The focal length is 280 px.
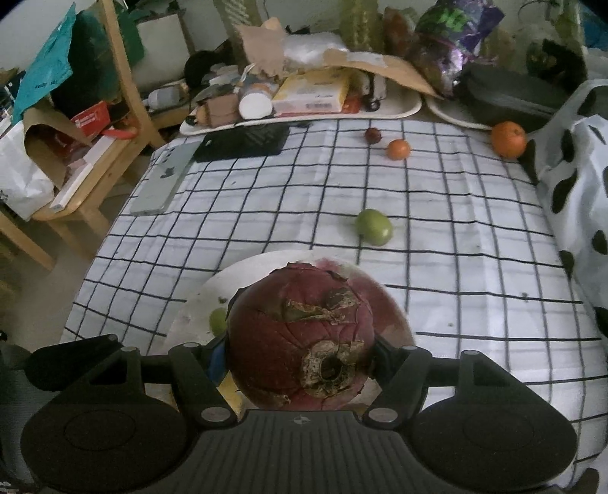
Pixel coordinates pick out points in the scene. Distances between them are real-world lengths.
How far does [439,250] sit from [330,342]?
191 millimetres

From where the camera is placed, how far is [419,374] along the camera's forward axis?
0.075m

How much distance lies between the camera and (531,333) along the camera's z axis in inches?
6.99

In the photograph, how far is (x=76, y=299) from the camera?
0.307m

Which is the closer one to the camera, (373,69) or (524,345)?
(524,345)

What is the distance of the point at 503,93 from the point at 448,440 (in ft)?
1.307

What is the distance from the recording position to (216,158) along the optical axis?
386 mm

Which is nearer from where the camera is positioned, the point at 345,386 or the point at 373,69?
the point at 345,386

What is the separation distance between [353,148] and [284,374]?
0.319m

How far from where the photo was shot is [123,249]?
1.096 feet

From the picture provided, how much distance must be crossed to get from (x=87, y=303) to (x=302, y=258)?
29.5 cm

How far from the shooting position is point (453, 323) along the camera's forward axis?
0.202 metres

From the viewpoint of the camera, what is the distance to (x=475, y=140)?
12.07 inches

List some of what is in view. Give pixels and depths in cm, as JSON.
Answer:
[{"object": "big dark red fruit", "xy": [300, 334], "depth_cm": 9.3}, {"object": "checked desk", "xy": [456, 228], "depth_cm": 24.7}, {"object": "orange", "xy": [508, 139], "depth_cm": 25.5}, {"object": "loose green fruit", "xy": [374, 227], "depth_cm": 24.4}]

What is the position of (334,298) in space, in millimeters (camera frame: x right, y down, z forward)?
(12, 12, 102)

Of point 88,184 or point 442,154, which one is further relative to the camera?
point 88,184

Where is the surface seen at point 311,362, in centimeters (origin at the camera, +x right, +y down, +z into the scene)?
(0.3, 3.3, 9.3)

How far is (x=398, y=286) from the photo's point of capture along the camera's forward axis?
0.757 ft
